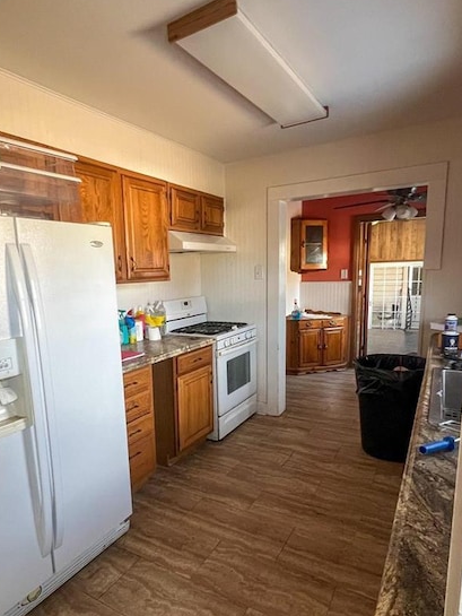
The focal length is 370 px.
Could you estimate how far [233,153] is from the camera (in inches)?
143

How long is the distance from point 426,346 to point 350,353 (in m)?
2.71

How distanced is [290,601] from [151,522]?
0.90 metres

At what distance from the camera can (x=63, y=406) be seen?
5.34 ft

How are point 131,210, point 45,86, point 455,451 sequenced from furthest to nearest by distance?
1. point 131,210
2. point 45,86
3. point 455,451

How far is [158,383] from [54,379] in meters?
1.18

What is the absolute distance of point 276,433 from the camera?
11.1 feet

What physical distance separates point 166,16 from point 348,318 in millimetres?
4832

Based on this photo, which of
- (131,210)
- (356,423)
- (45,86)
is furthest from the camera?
(356,423)

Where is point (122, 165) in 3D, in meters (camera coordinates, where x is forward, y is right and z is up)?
(2.83, -0.82, 1.04)

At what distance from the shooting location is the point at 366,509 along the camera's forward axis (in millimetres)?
2309

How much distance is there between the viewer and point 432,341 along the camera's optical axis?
2.89m

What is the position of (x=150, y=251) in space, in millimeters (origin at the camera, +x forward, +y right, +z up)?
(2921, -641, 422)

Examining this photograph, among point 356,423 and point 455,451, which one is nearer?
point 455,451

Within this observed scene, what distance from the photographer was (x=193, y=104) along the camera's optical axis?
101 inches

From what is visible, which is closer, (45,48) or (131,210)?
(45,48)

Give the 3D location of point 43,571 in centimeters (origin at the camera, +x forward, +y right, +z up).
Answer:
(152, -85, -119)

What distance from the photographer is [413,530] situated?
2.68ft

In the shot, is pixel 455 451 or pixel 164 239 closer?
pixel 455 451

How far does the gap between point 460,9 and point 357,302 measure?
4.32 m

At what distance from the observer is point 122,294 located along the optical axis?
3.02 m

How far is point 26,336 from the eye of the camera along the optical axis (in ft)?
4.81

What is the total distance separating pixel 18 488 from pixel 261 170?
3334mm
